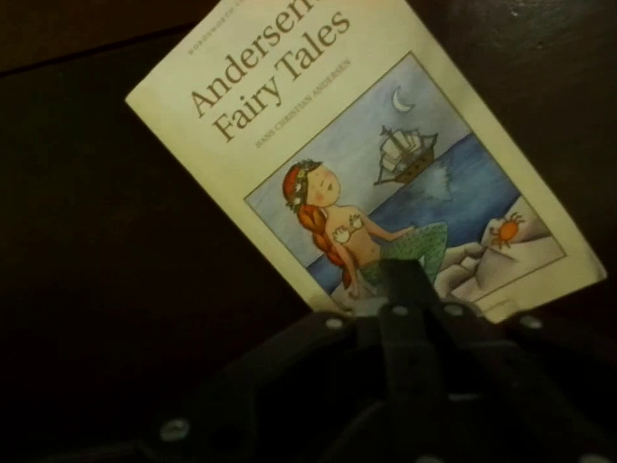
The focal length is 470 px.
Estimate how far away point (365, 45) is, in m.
0.210
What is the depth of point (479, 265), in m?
0.221
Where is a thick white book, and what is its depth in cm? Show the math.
Position in the image: (308, 101)
Endpoints: (273, 264), (471, 87)
Size in pixels = √((471 − 273)² + (264 − 87)²) = 266 px
Real size ≈ 12.5 cm
Distance from the camera = focal length × real size / size in pixels = 470 × 12.5 / 266 = 22.1 cm
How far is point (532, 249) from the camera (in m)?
0.210
